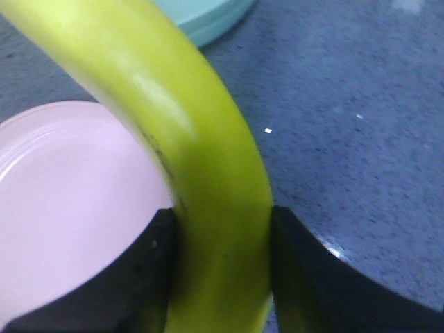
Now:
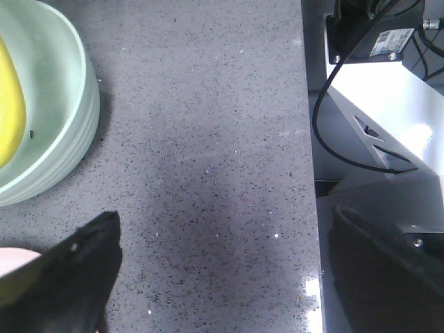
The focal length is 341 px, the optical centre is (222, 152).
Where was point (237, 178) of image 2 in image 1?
[387, 118]
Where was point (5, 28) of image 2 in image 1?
out of view
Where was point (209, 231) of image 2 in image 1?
[335, 168]
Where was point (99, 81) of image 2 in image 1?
out of view
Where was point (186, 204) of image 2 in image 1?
[314, 128]
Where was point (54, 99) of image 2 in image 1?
out of view
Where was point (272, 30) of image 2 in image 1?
out of view
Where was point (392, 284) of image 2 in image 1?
on the gripper
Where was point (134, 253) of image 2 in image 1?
hidden
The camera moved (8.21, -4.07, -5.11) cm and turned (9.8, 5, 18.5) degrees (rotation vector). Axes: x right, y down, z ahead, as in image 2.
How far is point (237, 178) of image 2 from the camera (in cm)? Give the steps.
Match in image 1: (387, 118)
Lens distortion: small
With the camera's turn undone = (387, 118) rotated by (-9.8, -5, -18.5) degrees = (341, 132)
Shift in x = 341 - 237 = 104 px
Pixels from centre = 341 - 222 = 119 px
Depth = (focal length · move right - pixels from centre · move ahead) / shift = (341 · 8.21 - 119 · (-5.11)) / 104 = (2799.61 - (-608.09)) / 104 = 3407.7 / 104 = 32.8 cm
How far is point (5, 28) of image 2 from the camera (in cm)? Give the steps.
Match in image 1: out of view, so can't triangulate
Depth ≈ 33.1 cm
